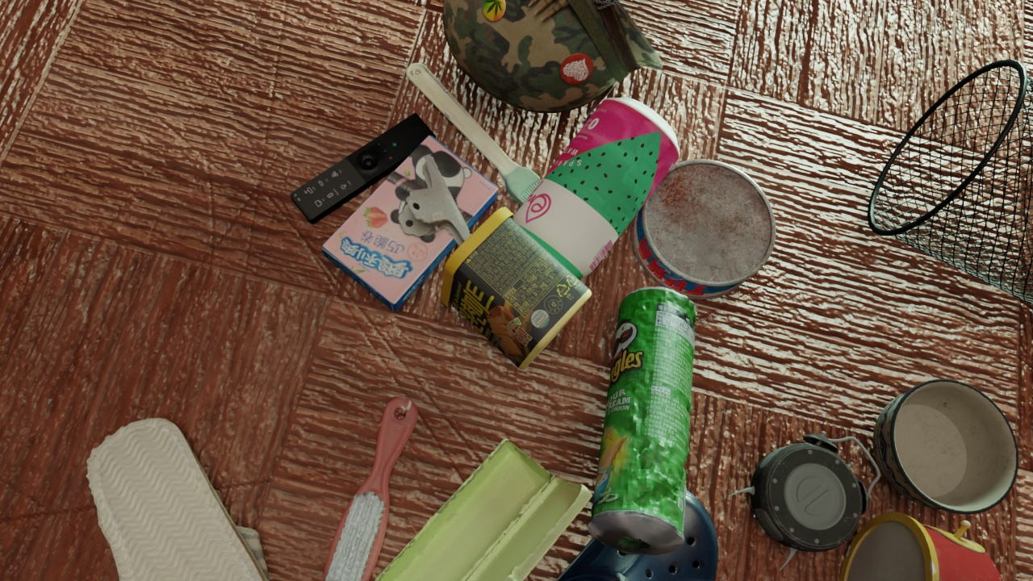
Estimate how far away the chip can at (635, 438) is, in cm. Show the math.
Edges: (649, 287), (635, 553)
Physical size parallel to the image plane ≈ 21.9 cm
Apparent size = √((649 - 635)² + (553 - 287)²) = 266 px
Focal length ≈ 740 px
Depth = focal length · physical size / apparent size = 740 · 21.9 / 266 = 60.9 cm
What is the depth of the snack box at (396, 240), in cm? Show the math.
Edges: (464, 162), (357, 280)
Physical size parallel to the image plane ≈ 15.1 cm
Apparent size = √((464 - 357)² + (280 - 162)²) = 159 px
Depth = focal length · physical size / apparent size = 740 · 15.1 / 159 = 70.3 cm
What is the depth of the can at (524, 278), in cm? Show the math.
Edges: (458, 246), (555, 336)
Physical size parallel to the image plane ≈ 11.4 cm
Apparent size = √((555 - 458)² + (336 - 246)²) = 132 px
Depth = focal length · physical size / apparent size = 740 · 11.4 / 132 = 63.9 cm
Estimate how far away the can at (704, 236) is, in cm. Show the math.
Edges: (633, 229), (775, 229)
Physical size parallel to the image plane ≈ 13.8 cm
Apparent size = 775 - 633 = 142 px
Depth = focal length · physical size / apparent size = 740 · 13.8 / 142 = 71.9 cm
